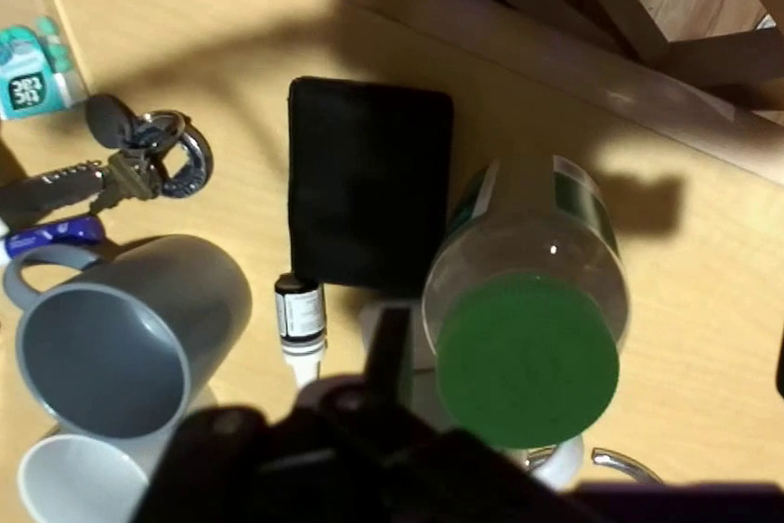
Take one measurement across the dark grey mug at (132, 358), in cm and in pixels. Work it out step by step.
Actual size ≈ 9.3 cm
Endpoints: (124, 254), (138, 435)
Size in the image = √((138 - 124)² + (435 - 254)²) = 182 px
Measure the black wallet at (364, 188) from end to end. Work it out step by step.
Actual size ≈ 10.8 cm
Endpoints: (358, 286), (372, 83)
Size in the image = √((372 - 358)² + (286 - 83)²) = 203 px
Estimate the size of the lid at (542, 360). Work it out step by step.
Actual size ≈ 5.7 cm
Endpoints: (438, 363), (617, 358)
Size in the image = √((617 - 438)² + (363 - 358)²) = 179 px
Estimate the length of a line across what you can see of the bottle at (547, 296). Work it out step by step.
Actual size ≈ 7.5 cm
Endpoints: (424, 323), (624, 280)
Size in the image = √((624 - 424)² + (323 - 280)²) = 205 px
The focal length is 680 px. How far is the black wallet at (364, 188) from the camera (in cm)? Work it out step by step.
Distance from the camera = focal length × actual size / size in the image = 680 × 10.8 / 203 = 36.2 cm
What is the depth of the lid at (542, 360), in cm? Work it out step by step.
Distance from the camera = focal length × actual size / size in the image = 680 × 5.7 / 179 = 21.7 cm
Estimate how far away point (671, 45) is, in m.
0.537
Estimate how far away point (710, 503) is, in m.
0.093
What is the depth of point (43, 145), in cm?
38.9
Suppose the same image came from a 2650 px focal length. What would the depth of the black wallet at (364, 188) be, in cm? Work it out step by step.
Distance from the camera = focal length × actual size / size in the image = 2650 × 10.8 / 203 = 141.0 cm
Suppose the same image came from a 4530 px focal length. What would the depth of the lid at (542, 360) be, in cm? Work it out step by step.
Distance from the camera = focal length × actual size / size in the image = 4530 × 5.7 / 179 = 144.3 cm
